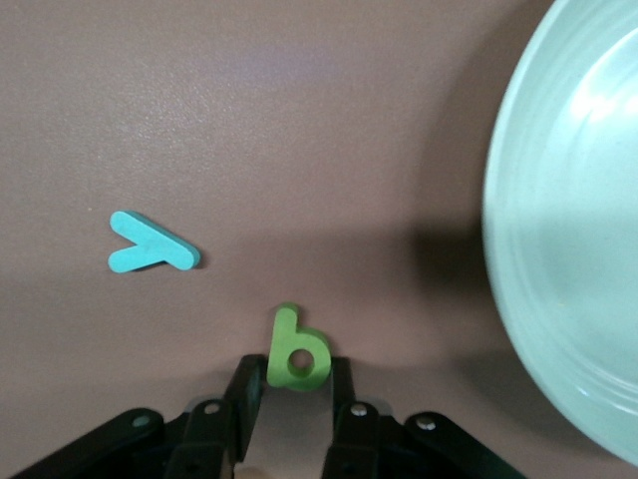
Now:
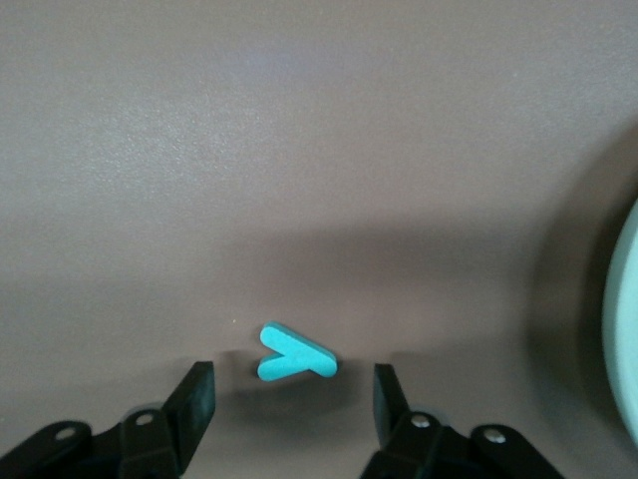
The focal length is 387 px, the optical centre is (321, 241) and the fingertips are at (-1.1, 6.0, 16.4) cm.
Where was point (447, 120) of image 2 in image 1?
out of view
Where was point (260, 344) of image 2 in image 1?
[111, 231]
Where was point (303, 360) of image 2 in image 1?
[157, 250]
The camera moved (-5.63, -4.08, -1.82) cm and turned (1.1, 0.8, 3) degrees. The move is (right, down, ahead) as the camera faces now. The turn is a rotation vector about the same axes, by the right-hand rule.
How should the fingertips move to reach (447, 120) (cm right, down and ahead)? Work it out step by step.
Same point in image 1: out of view, so can't triangulate
Depth ≈ 15.7 cm
Right of the camera = (x - centre x) * depth / focal length = (447 - 321) * 15.7 / 387 = 5.1 cm
Down from the camera = (y - centre y) * depth / focal length = (120 - 241) * 15.7 / 387 = -4.9 cm
Offset = (right, down, depth) - fingertips = (5.1, -4.9, 15.7) - (-1.1, 6.0, 16.4) = (6.2, -10.9, -0.7) cm
Between the fingers? no
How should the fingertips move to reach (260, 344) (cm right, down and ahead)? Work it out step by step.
Same point in image 1: (111, 231)
Lens distortion: small
Corrected for the turn = (111, 231) rotated by (-1.1, -0.8, -3) degrees = (104, 250)
Disparity in x = 104 - 260 = -156 px
Pixels from centre = 104 - 321 = -217 px
Depth = (focal length * move right - pixels from centre * move ahead) / disparity = (387 * (-5.63) - (-217) * (-1.82)) / (-156) = (-2178.81 - 394.94) / (-156) = -2573.75 / (-156) = 16.5 cm
Right of the camera = (x - centre x) * depth / focal length = (260 - 321) * 16.5 / 387 = -2.6 cm
Down from the camera = (y - centre y) * depth / focal length = (344 - 241) * 16.5 / 387 = 4.4 cm
Offset = (right, down, depth) - fingertips = (-2.6, 4.4, 16.5) - (-1.1, 6.0, 16.4) = (-1.5, -1.6, 0.1) cm
Between the fingers? maybe
